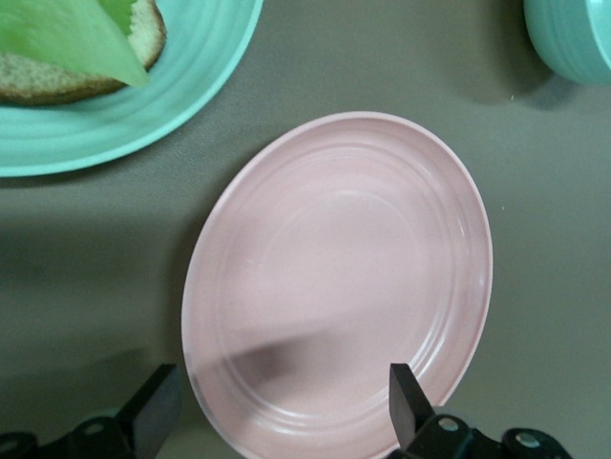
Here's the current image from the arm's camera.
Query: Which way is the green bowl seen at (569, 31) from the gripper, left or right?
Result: right
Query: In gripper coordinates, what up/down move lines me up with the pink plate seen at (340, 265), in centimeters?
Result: 3.9 cm up
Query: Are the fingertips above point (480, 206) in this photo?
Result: no
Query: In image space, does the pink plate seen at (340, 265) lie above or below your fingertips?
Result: above
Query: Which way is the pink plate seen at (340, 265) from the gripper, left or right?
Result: right
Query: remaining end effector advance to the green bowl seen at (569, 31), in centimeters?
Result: 7.6 cm
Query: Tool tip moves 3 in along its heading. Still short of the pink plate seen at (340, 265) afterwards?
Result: no
